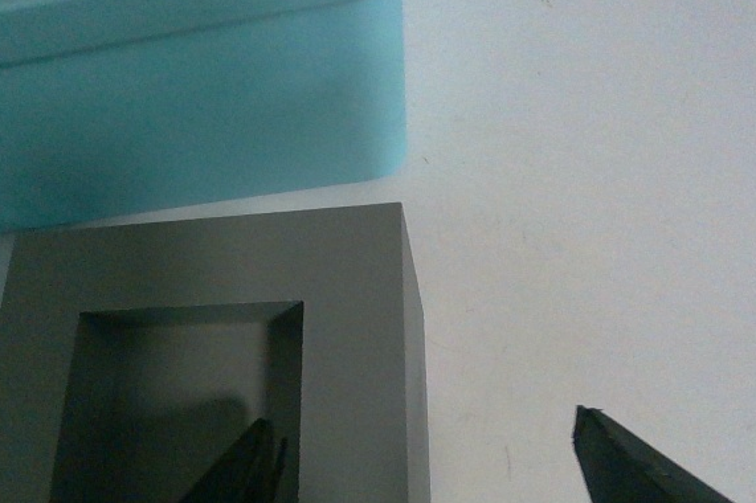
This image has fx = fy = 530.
The Euclidean distance from the gripper fingertips to the blue box at (92, 102) is 12.1 centimetres.
